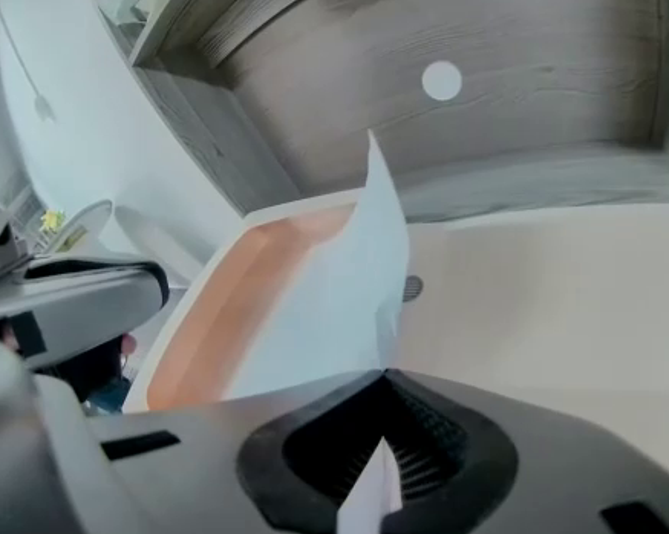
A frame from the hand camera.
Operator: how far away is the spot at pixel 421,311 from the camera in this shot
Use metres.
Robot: ~0.173 m
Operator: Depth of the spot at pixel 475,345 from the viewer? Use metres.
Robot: ~0.134 m
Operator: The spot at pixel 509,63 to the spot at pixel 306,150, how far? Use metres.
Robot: ~0.328 m
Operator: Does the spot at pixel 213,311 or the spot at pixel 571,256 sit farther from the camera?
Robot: The spot at pixel 213,311
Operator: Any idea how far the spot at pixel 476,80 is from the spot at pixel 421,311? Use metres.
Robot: ~0.283 m
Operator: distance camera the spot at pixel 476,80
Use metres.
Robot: ~0.196 m
